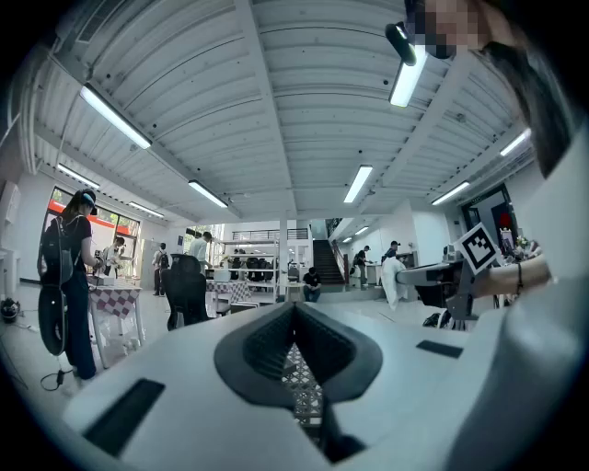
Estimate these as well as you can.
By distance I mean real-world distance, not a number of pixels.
**Can you estimate how far the point at [282, 181] is from the point at [367, 210]? Round it. Spell it out.**
two hundred ninety-two centimetres

**I'd like to know the distance between the point at [400, 283] and the point at [245, 207]. Round it. Spell it out.**
four hundred nineteen centimetres

**Need depth of the point at [245, 207] from the camera. Round it. Spell it out.**
three hundred ninety-seven centimetres

**What's the z-distance of the point at [182, 181] from the camera? Round it. Spell it out.**
two hundred forty-nine centimetres

**Estimate how far the point at [182, 181] lies from the point at [249, 199] in the physical scene. Round it. Spell it out.**
one hundred sixty-seven centimetres

**The point at [282, 181] or the point at [278, 293]: which one is farther away from the camera?**
the point at [278, 293]

